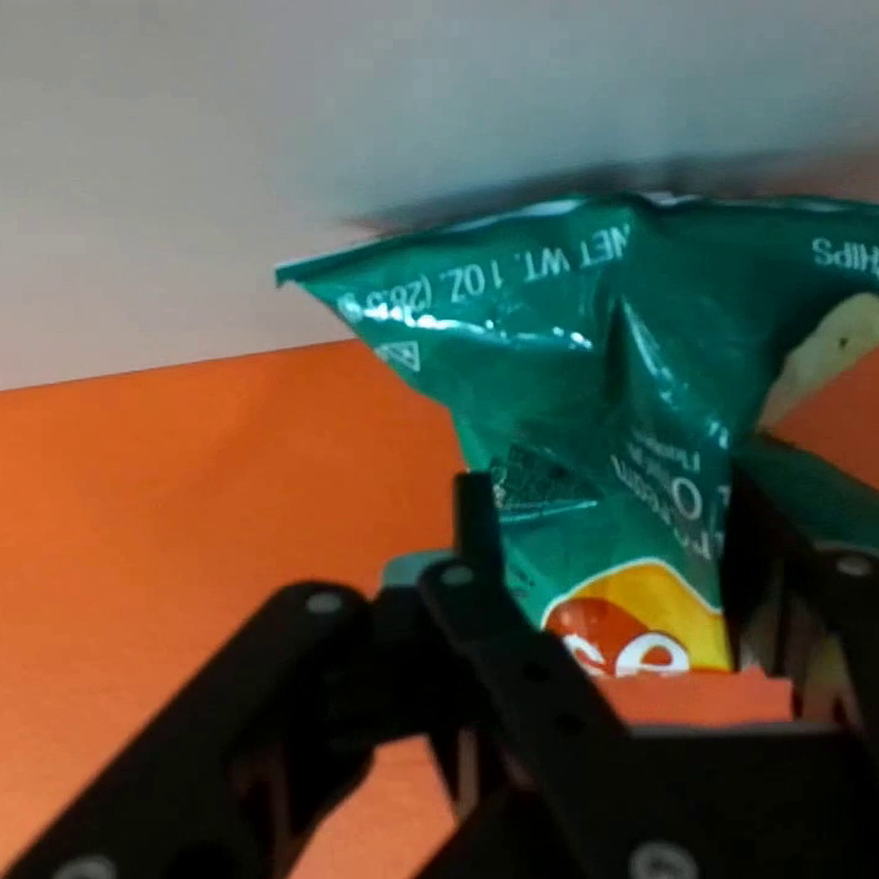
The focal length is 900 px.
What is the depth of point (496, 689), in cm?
9.4
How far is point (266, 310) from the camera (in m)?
0.232
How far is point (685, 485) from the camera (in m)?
0.155
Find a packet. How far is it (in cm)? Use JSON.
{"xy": [592, 319], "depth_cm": 15.8}
